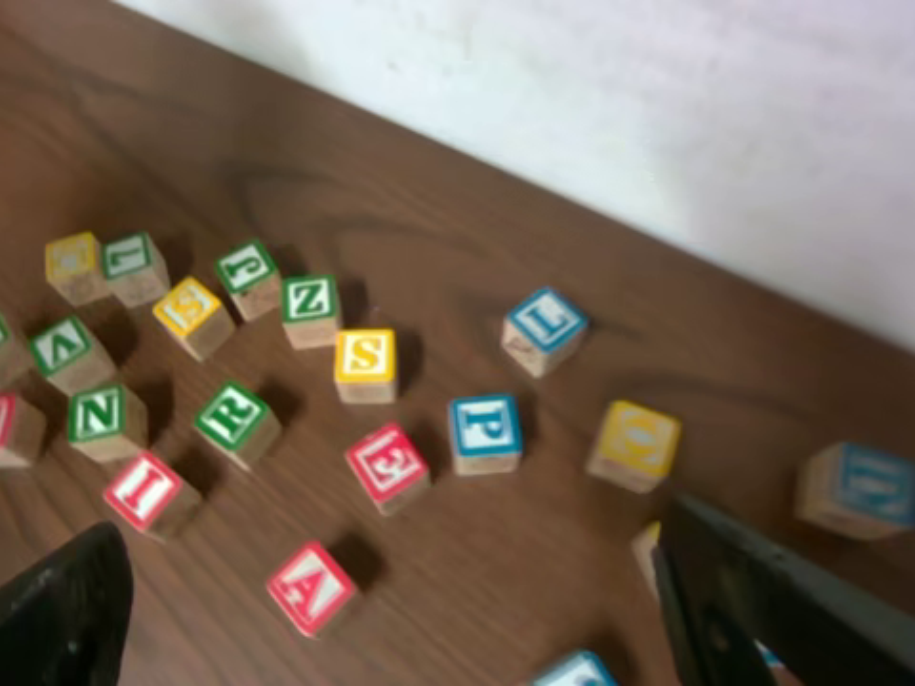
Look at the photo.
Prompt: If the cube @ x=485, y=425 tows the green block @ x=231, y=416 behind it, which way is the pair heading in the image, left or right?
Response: right

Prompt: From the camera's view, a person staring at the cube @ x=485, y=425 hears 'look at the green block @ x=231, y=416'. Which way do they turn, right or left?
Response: left

